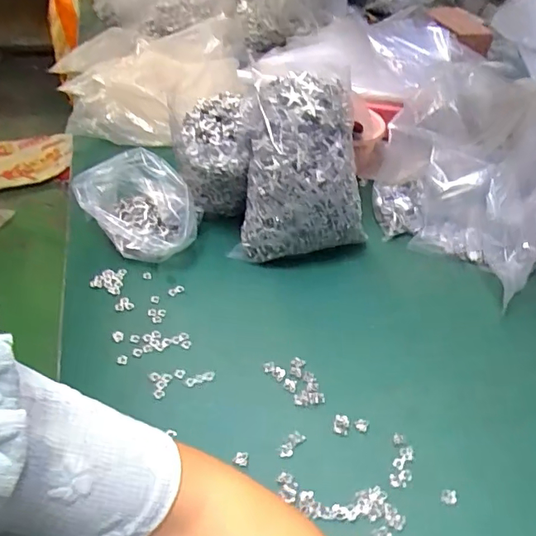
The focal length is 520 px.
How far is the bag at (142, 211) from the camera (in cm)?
68.5
